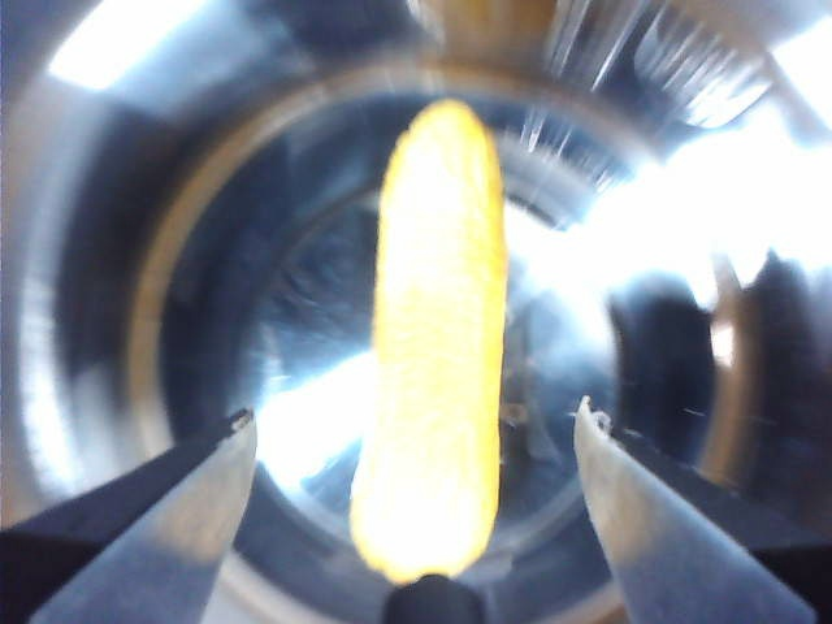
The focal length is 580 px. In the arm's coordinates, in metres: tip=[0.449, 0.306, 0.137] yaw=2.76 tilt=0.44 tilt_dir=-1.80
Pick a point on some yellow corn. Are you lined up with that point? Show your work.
Yellow corn: at (436, 338)
Spot straight below the gripper: (433, 408)
Error right in the image ≈ 0.001 m
Error up in the image ≈ 0.020 m
Image right, in the arm's axes = (cos(yaw), sin(yaw)) = (cos(2.76), sin(2.76)) = (-0.928, 0.372)
Image up, in the arm's axes = (-sin(yaw), cos(yaw)) = (-0.372, -0.928)
Move = error right · image right + error up · image up = 0.001 · (-0.928, 0.372) + 0.020 · (-0.372, -0.928) = (-0.008, -0.018) m
Goal = tip + move = (0.449, 0.306) + (-0.008, -0.018) = (0.441, 0.288) m
Distance to move = √((-0.008)² + (-0.018)²) = 0.01970 m
Lined up (within 0.02 m)? 0.01970 < 0.02, so yes
